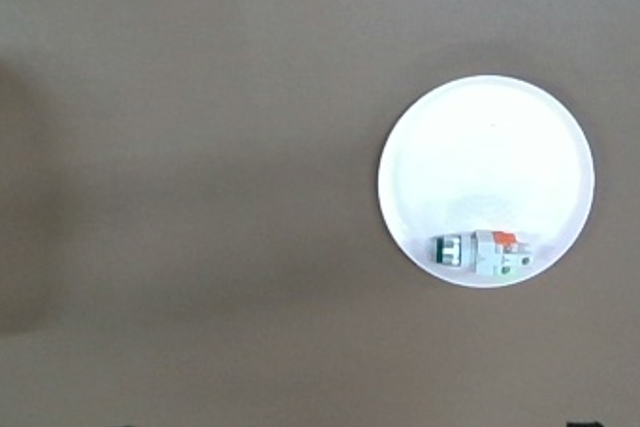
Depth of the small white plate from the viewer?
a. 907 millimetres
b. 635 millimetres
b

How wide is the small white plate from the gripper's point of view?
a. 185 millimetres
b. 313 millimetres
a

